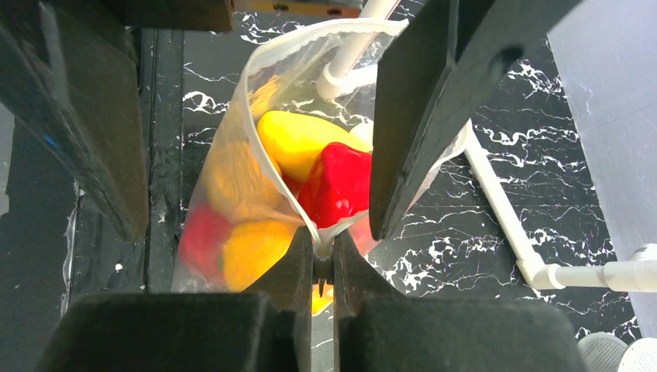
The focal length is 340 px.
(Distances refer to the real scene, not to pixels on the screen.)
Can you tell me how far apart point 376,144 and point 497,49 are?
0.060 meters

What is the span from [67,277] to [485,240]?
1.660 ft

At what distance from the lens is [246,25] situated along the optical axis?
0.453 meters

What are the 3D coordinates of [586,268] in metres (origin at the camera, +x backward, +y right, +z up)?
(-0.417, 0.323, -0.099)

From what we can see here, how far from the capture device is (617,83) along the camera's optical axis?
1.927 feet

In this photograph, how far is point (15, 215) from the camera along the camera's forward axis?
307 millimetres

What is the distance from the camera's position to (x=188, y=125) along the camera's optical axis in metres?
0.385

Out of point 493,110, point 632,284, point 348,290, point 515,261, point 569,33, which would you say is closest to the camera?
point 348,290

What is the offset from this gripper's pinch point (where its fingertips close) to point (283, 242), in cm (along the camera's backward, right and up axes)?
(-3.3, -1.7, -1.1)

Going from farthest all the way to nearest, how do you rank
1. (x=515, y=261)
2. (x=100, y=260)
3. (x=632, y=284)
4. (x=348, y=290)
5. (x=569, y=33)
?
(x=569, y=33) > (x=515, y=261) > (x=632, y=284) > (x=100, y=260) > (x=348, y=290)

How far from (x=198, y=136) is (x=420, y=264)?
0.319m

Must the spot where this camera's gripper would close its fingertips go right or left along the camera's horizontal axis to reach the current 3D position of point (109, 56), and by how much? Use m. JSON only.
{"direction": "left", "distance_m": 0.058}

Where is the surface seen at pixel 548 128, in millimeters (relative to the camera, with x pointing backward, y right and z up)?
(-617, 406, 113)

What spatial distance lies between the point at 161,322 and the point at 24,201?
15.37 inches

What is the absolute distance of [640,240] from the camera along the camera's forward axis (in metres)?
0.558

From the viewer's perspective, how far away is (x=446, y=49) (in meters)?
0.083

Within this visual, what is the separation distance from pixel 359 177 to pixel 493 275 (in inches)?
14.32

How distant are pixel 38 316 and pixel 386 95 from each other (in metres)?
0.356

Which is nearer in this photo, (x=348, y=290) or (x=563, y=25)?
(x=348, y=290)

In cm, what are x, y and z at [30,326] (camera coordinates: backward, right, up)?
(-28.9, -26.0, -11.9)

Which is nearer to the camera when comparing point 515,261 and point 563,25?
point 515,261

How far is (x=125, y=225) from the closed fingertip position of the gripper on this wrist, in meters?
0.071

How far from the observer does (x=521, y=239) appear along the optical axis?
48.3 cm

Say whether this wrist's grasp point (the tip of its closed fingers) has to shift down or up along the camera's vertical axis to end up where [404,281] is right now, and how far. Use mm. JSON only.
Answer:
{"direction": "down", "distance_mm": 100}

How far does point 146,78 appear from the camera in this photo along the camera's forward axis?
1.276 feet

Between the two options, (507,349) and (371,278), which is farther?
(371,278)

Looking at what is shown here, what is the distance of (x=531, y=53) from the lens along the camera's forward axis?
0.664 meters
